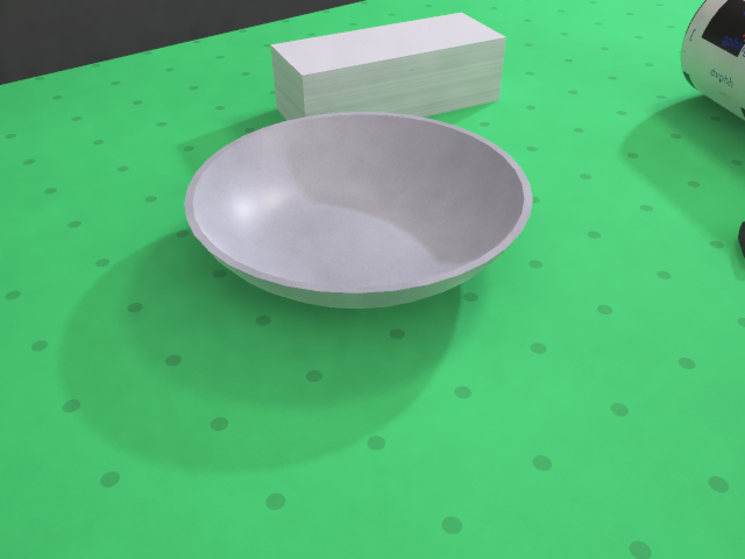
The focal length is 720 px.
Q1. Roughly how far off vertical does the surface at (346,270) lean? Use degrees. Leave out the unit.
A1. 90

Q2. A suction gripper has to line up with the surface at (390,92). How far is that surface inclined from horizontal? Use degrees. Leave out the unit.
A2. 90

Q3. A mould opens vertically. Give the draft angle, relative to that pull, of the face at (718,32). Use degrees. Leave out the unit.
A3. 21

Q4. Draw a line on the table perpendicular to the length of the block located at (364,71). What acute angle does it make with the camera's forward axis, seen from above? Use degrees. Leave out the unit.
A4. 26

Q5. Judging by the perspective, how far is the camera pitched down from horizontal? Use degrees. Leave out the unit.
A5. 38

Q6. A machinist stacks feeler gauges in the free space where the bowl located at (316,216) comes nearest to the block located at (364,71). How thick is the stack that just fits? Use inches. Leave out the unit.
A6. 1.2

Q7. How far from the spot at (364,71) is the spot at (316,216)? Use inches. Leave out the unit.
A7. 3.7

